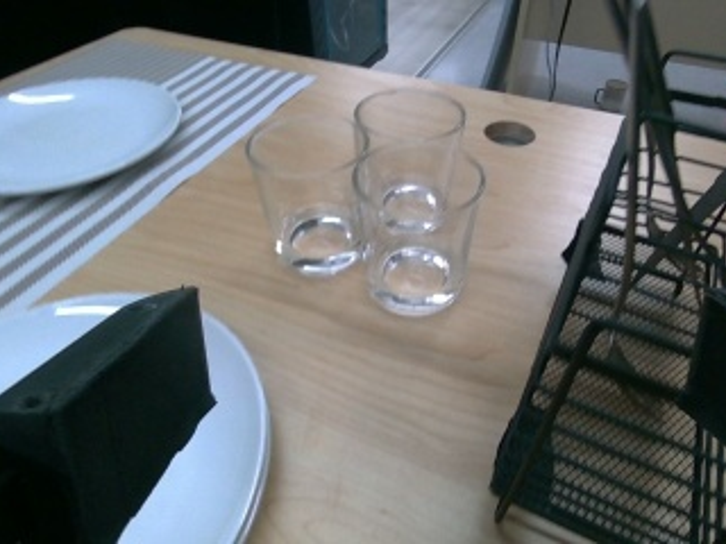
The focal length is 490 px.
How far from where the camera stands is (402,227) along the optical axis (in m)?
0.258

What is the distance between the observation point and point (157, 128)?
47.1 cm

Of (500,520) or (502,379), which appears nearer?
(500,520)

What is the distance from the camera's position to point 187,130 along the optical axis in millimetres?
488

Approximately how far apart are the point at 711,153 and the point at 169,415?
20.39 inches

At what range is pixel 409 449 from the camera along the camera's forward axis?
0.248m

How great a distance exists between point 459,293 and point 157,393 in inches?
10.24

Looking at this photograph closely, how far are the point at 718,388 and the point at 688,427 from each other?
0.702ft

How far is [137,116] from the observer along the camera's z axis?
496 mm

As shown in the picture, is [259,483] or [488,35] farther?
[488,35]

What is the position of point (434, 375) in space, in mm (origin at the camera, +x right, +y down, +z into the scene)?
(41, 59, 278)

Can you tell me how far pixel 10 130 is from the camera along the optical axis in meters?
0.483

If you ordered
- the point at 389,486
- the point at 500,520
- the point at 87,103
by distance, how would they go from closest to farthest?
the point at 500,520
the point at 389,486
the point at 87,103

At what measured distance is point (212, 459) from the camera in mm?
243

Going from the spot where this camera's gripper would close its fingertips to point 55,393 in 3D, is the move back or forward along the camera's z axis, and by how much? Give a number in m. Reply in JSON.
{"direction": "back", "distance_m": 0.054}

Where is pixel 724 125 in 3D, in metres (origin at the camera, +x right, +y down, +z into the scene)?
(1.378, -0.559, 1.754)

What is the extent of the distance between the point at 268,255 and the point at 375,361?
0.120 metres

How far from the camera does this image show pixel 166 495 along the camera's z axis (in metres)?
0.236

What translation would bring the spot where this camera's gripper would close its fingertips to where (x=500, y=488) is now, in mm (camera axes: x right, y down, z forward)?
(39, 84, 89)

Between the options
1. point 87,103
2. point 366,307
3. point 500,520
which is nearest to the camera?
point 500,520

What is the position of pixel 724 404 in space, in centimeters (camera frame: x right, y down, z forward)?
(5.7, 2.1, 7.2)

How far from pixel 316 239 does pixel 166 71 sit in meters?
0.398

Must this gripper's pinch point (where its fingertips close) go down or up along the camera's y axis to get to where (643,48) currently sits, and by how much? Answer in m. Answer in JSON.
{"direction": "up", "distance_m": 0.090}

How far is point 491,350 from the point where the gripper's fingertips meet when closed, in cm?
19.0

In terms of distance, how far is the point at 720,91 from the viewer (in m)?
1.951

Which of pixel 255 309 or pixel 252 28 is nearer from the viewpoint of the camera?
pixel 255 309

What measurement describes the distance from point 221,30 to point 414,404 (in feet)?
5.195
